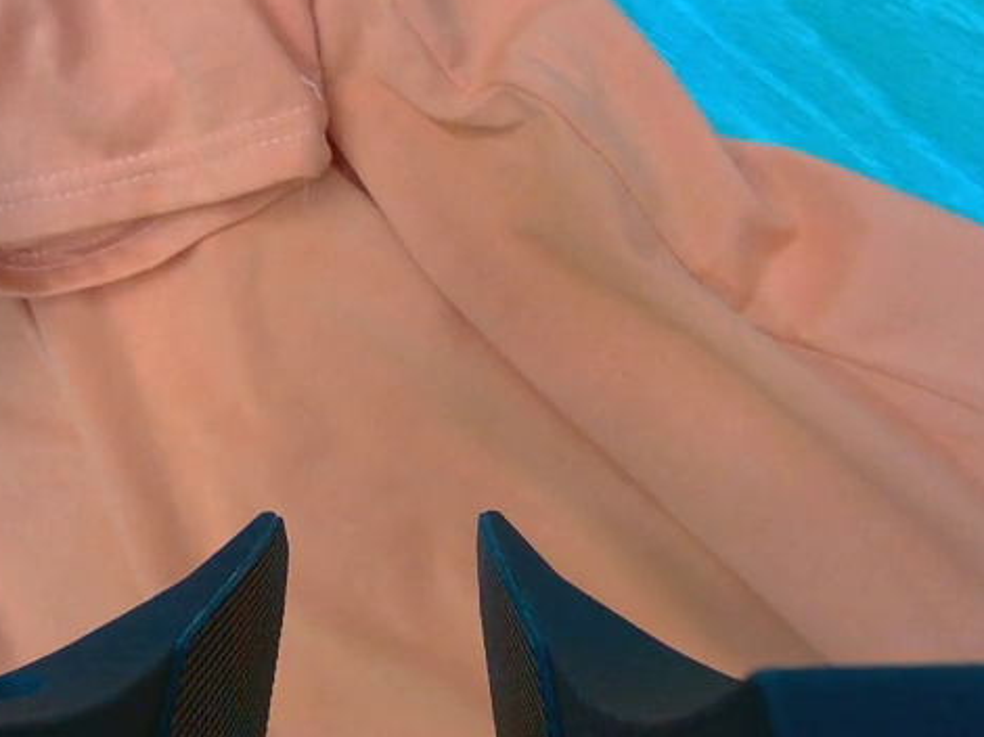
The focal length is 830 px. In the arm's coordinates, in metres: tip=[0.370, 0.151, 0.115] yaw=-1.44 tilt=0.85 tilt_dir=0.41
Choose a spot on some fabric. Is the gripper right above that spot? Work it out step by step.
Fabric: at (342, 229)
Going straight down, the gripper lands at: (485, 473)
Error right in the image: about -0.041 m
Error up in the image: about 0.070 m
Image right, in the arm's axes = (cos(yaw), sin(yaw)) = (cos(-1.44), sin(-1.44)) = (0.130, -0.991)
Image up, in the arm's axes = (-sin(yaw), cos(yaw)) = (0.991, 0.130)
Move = error right * image right + error up * image up = -0.041 * (0.130, -0.991) + 0.070 * (0.991, 0.130) = (0.064, 0.050) m
Target = tip + move = (0.370, 0.151) + (0.064, 0.050) = (0.434, 0.201) m
Distance to move = sqrt(0.064^2 + 0.050^2) = 0.081 m
Lined up (within 0.02 m)? 0.081 >= 0.02, so no
